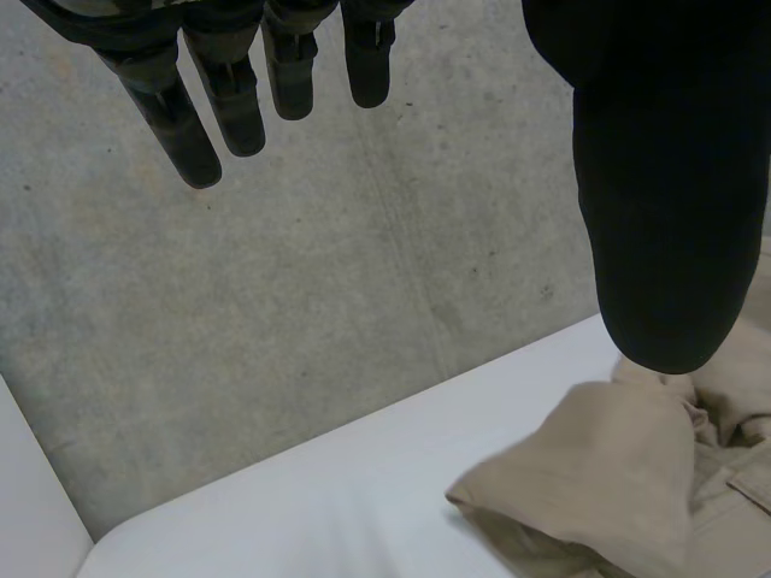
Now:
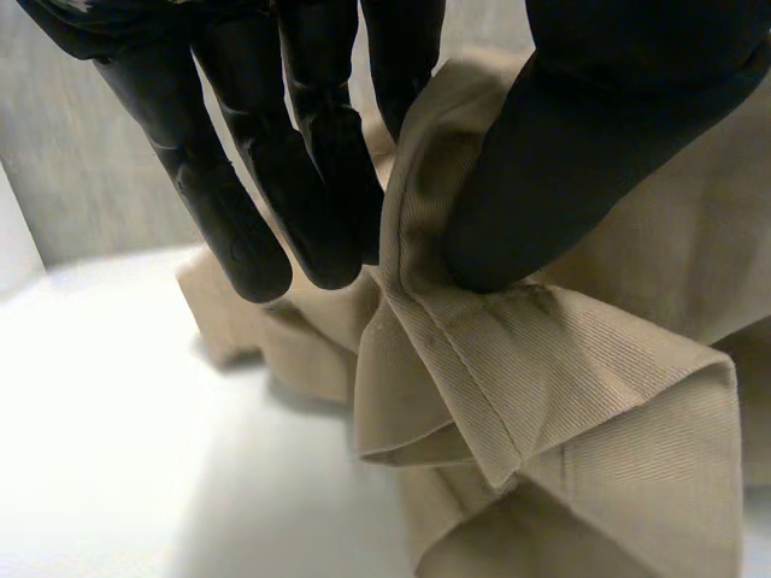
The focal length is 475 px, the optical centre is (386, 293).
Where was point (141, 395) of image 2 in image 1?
out of view
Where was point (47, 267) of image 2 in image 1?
[93, 537]
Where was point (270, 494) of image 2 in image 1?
out of view
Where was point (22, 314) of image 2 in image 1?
out of view
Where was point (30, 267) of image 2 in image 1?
[79, 546]
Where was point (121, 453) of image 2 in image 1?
out of view
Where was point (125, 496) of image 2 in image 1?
out of view
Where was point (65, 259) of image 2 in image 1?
[110, 522]
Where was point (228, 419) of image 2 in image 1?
out of view
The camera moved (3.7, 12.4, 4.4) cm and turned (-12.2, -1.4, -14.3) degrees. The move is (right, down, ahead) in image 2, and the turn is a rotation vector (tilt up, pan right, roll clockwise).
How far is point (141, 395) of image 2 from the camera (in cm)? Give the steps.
Match in image 1: out of view, so can't triangulate
Depth by eye ≈ 34.5 cm
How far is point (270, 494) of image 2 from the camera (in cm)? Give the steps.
Match in image 1: out of view, so can't triangulate
Depth by eye ≈ 25.3 cm
